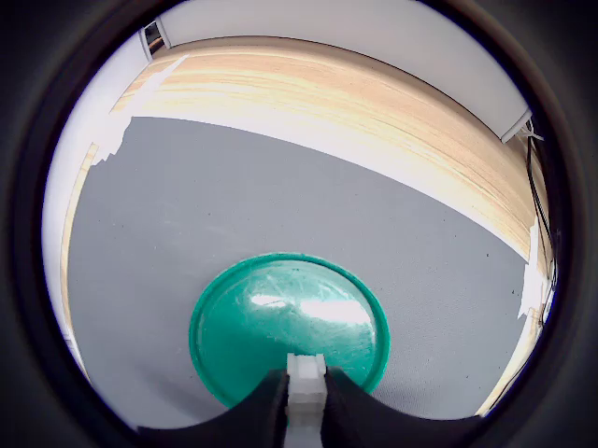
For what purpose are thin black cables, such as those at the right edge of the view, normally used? They are normally used to carry electrical power or signals.
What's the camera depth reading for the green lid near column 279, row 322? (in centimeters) Somewhere near 10.1 centimeters.
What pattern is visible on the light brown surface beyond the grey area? Wood grain
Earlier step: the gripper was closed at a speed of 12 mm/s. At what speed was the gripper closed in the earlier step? 12 mm/s
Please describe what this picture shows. A wide-angle view shows a round, shallow green object on a grey surface, with pale wood and white panels beyond it and part of a gripper at the bottom.
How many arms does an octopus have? Eight arms
